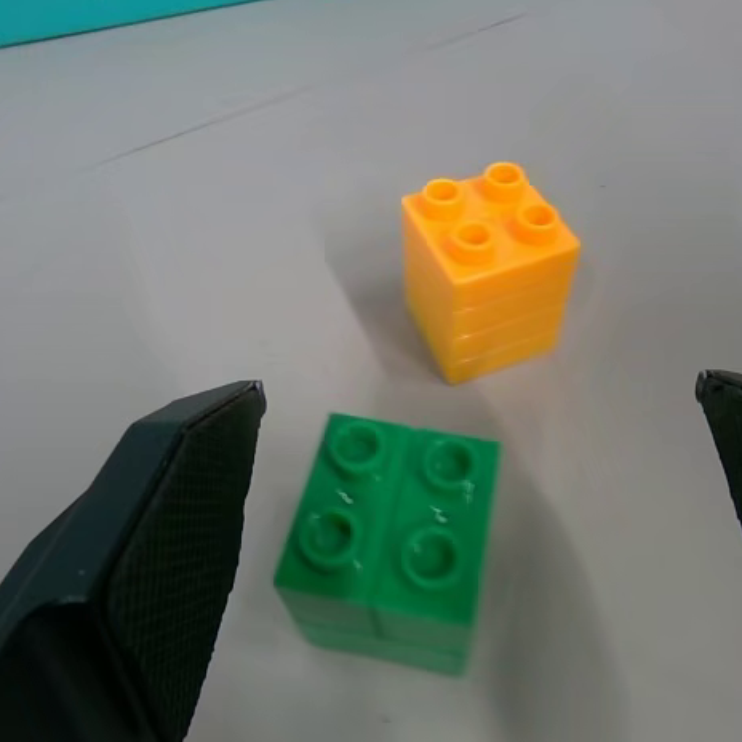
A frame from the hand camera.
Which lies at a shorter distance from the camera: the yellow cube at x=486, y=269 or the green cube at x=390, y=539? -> the green cube
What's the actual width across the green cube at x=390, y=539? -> about 1.3 in
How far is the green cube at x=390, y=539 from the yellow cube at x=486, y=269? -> about 2.4 in
